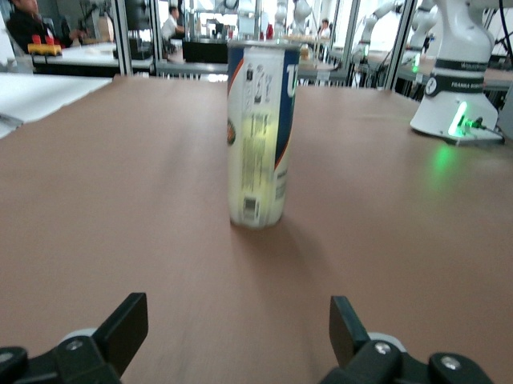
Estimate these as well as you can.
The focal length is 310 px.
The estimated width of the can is 6.9 centimeters.
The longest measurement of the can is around 21.1 centimeters.
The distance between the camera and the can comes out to 29.8 centimeters.
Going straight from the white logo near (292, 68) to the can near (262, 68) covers 3.2 centimeters.
